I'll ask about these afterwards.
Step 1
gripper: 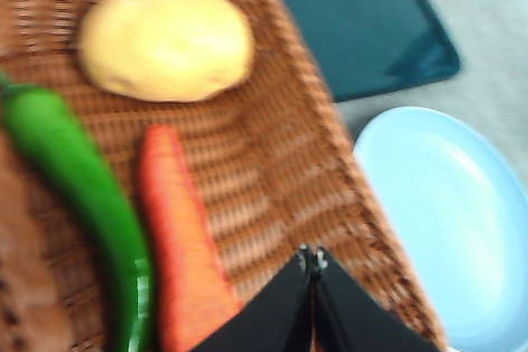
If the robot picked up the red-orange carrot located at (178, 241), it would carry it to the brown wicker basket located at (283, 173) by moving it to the right in the frame.
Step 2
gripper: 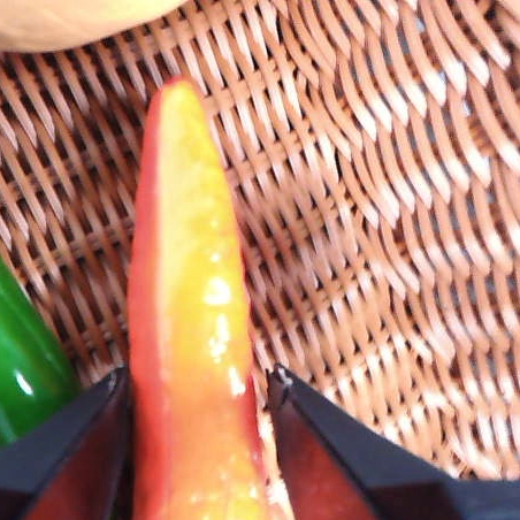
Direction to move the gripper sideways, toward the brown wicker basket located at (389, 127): right.
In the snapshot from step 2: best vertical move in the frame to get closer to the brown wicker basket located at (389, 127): up
